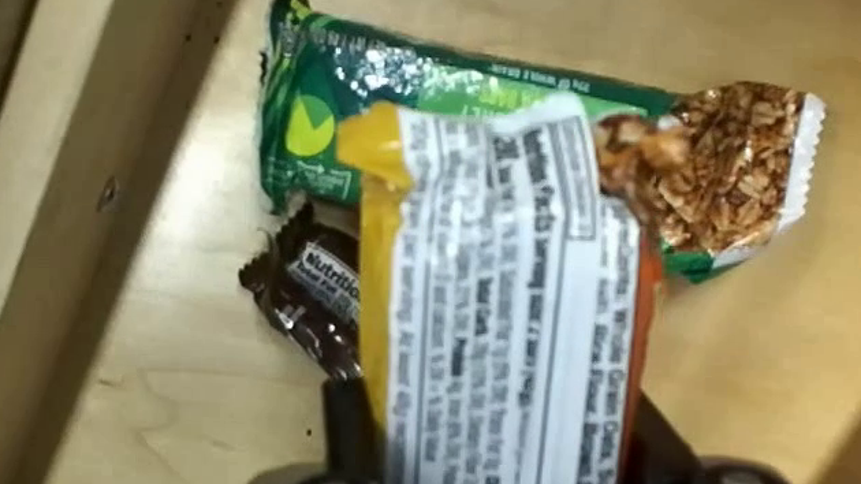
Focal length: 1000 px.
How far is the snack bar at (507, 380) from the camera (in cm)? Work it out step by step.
Actual size ≈ 3.7 cm
Endpoints: (373, 393), (630, 369)
Size in pixels = √((630 - 373)² + (393 - 369)²) = 258 px
Distance from the camera = focal length × actual size / size in pixels = 1000 × 3.7 / 258 = 14.3 cm
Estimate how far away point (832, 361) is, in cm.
26.9
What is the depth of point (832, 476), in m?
0.278
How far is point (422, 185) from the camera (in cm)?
14.2
